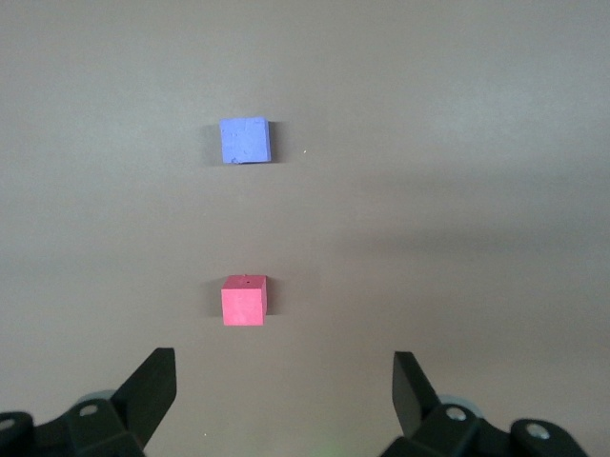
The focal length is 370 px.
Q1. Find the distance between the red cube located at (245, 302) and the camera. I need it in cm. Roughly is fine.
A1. roughly 55 centimeters

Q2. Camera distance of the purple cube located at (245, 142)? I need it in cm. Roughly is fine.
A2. roughly 50 centimeters

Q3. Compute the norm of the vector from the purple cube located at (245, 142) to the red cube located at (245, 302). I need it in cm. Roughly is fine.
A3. roughly 23 centimeters

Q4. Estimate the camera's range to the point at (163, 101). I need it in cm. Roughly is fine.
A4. roughly 54 centimeters

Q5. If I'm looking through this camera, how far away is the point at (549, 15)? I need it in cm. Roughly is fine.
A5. roughly 52 centimeters

